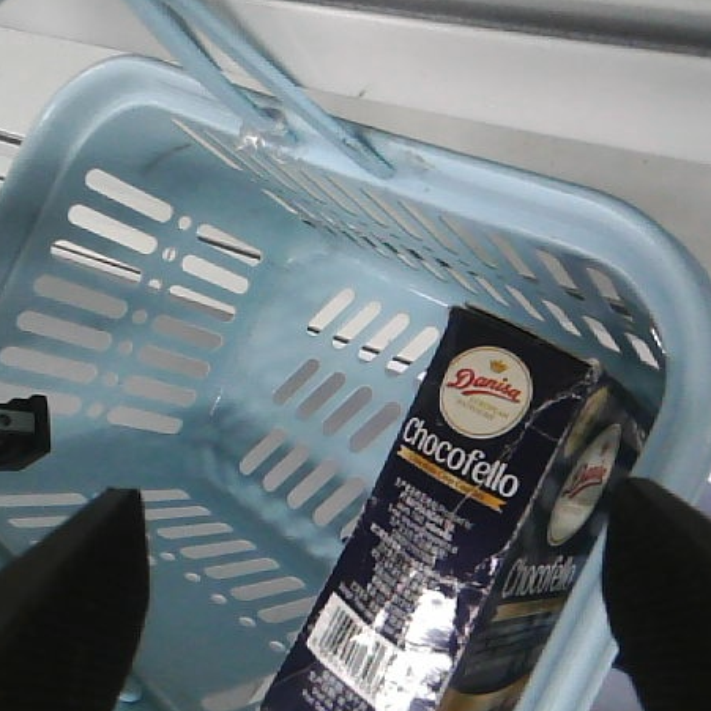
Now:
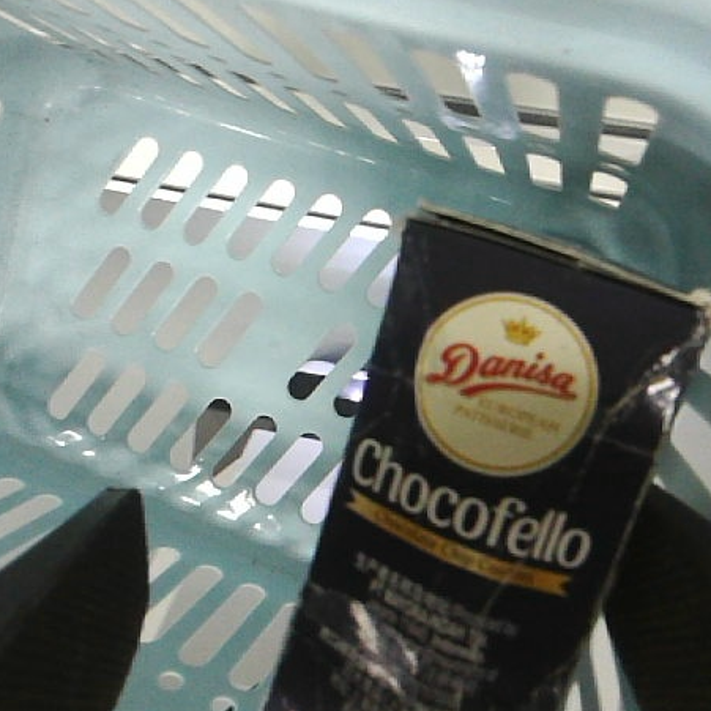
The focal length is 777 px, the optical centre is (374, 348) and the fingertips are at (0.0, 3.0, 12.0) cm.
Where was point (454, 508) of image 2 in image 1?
[448, 452]
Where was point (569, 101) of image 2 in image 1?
[573, 270]
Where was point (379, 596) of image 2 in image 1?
[403, 500]
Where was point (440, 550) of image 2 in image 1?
[437, 475]
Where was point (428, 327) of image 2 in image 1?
[452, 358]
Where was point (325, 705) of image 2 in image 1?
[366, 566]
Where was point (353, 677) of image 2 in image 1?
[383, 549]
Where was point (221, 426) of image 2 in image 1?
[352, 497]
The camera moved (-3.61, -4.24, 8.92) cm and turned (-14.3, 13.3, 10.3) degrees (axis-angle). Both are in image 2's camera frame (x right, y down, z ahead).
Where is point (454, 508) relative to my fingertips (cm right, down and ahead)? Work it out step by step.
In image 1: (448, 452)
Lens distortion: small
Without the rotation = (448, 452) rotated by (14.3, -13.3, -10.3) degrees = (267, 259)
Parallax in y = 259 − 508 = -249 px
Pixels from centre = 259 − 348 = -89 px
Depth = (focal length × move down − pixels from centre × move ahead) ÷ parallax = (777 × (-4.24) − (-89) × 8.92) ÷ (-249) = (-3294.48 − (-793.88)) ÷ (-249) = -2500.6 ÷ (-249) = 10.0 cm
Right of the camera = (x − centre x) × depth ÷ focal length = (454 − 374) × 10.0 ÷ 777 = 1.0 cm
Down from the camera = (y − centre y) × depth ÷ focal length = (508 − 348) × 10.0 ÷ 777 = 2.1 cm
From the fingertips = (right, down, depth) − fingertips = (1.0, 2.1, 10.0) − (0.0, 3.0, 12.0) = (1.0, -0.9, -2.0) cm
Is that point where the fingertips would close? maybe
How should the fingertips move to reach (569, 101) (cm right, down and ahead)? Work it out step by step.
In image 1: (573, 270)
Lens distortion: small
Without the rotation = (573, 270) rotated by (14.3, -13.3, -10.3) degrees = (359, 51)
Parallax in x = 359 − 569 = -210 px
Pixels from centre = 359 − 374 = -15 px
Depth = (focal length × move right − pixels from centre × move ahead) ÷ parallax = (777 × (-3.61) − (-15) × 8.92) ÷ (-210) = (-2804.97 − (-133.8)) ÷ (-210) = -2671.17 ÷ (-210) = 12.7 cm
Right of the camera = (x − centre x) × depth ÷ focal length = (569 − 374) × 12.7 ÷ 777 = 3.2 cm
Down from the camera = (y − centre y) × depth ÷ focal length = (101 − 348) × 12.7 ÷ 777 = -4.0 cm
From the fingertips = (right, down, depth) − fingertips = (3.2, -4.0, 12.7) − (0.0, 3.0, 12.0) = (3.2, -7.0, 0.7) cm
Is that point where the fingertips would close? no
